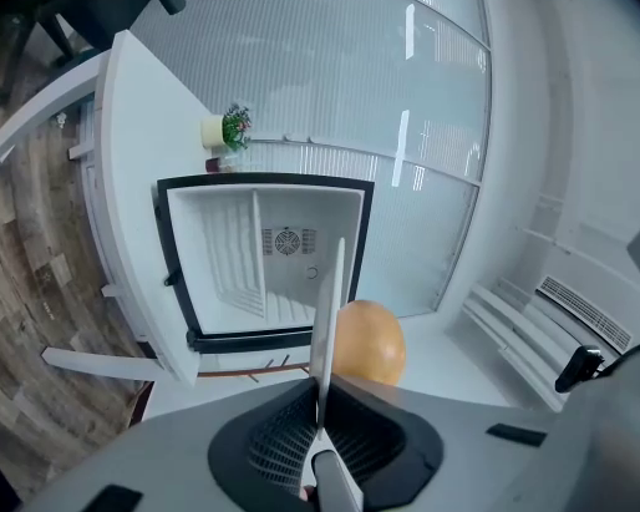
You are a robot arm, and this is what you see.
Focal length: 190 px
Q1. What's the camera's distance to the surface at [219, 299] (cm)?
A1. 55.8 cm

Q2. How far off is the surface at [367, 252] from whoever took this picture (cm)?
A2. 105.4 cm

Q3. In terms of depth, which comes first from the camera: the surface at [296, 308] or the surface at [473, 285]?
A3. the surface at [296, 308]

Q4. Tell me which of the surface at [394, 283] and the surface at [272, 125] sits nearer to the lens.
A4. the surface at [272, 125]

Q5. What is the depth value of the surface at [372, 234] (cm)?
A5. 102.0 cm

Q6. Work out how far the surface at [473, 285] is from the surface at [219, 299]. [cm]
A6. 187.4 cm

